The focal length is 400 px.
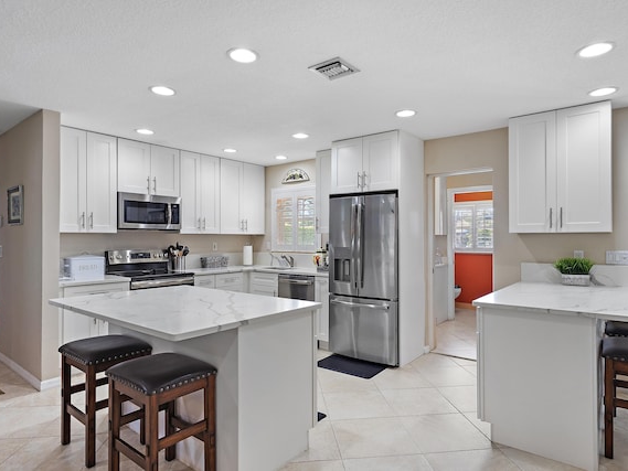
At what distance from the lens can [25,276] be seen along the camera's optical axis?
3746 mm

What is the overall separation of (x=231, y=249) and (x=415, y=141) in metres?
3.20

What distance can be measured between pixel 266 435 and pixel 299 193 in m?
3.84

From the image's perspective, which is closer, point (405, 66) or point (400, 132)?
point (405, 66)

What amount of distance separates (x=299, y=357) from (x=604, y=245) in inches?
110

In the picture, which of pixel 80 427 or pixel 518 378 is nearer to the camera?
pixel 518 378

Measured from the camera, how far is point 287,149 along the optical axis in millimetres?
4947

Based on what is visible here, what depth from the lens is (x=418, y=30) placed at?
6.78ft

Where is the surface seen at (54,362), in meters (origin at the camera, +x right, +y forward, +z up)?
(-2.29, 3.55, -1.12)

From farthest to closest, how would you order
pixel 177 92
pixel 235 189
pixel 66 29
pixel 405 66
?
1. pixel 235 189
2. pixel 177 92
3. pixel 405 66
4. pixel 66 29

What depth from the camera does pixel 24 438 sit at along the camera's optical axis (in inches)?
106

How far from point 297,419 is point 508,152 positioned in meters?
3.11

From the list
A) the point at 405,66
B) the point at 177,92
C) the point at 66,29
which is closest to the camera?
the point at 66,29

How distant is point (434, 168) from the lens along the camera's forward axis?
173 inches

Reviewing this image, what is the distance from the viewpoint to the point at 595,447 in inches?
85.9

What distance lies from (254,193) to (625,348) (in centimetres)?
472

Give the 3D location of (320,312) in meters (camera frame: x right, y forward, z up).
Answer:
(0.08, 4.72, -0.92)

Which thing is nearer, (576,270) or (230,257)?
(576,270)

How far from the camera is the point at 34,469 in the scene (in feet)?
7.64

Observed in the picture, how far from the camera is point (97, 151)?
4205 mm

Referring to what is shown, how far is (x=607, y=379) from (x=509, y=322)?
624 millimetres

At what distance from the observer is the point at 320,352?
4.60 meters

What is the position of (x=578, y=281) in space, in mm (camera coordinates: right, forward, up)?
(2201, 3234, -385)
